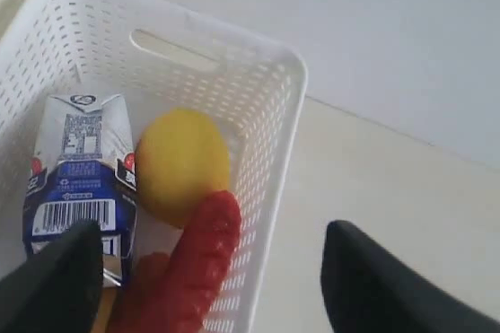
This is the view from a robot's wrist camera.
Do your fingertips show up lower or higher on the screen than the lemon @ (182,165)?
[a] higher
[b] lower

[b] lower

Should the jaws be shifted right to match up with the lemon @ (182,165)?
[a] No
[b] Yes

[a] No

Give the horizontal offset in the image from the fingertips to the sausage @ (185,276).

Left by 1.3 centimeters

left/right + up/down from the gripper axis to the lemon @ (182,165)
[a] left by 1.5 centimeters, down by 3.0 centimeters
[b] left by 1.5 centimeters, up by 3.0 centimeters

[a] left by 1.5 centimeters, down by 3.0 centimeters

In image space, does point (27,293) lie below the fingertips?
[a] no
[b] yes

[b] yes

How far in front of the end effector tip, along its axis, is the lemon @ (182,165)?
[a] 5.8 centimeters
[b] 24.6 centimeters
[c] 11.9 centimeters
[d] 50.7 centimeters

[c] 11.9 centimeters

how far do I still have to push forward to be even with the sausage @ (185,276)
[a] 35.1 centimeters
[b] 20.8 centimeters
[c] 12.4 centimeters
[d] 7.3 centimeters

[d] 7.3 centimeters

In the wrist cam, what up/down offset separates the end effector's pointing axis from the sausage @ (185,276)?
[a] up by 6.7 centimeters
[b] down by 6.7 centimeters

[b] down by 6.7 centimeters

